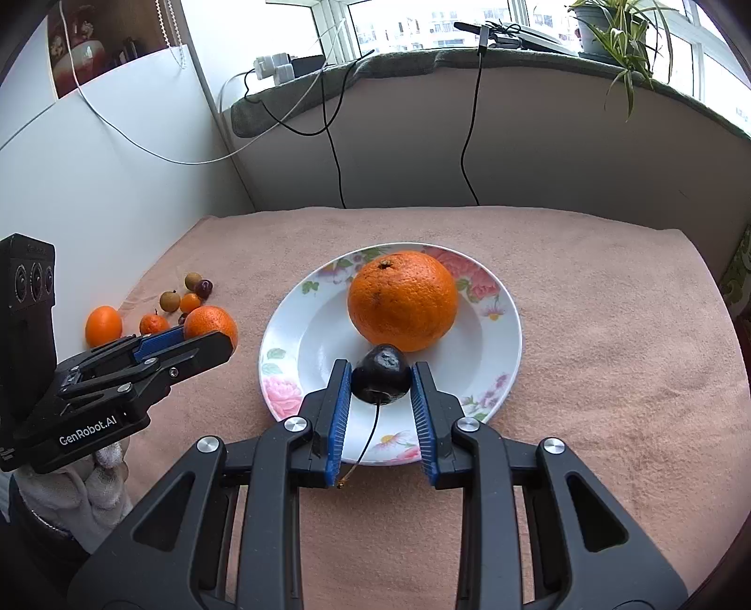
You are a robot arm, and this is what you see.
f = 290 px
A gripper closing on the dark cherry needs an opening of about 26 mm.
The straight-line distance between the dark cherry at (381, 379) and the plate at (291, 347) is 117 mm.
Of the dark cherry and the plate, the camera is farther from the plate.
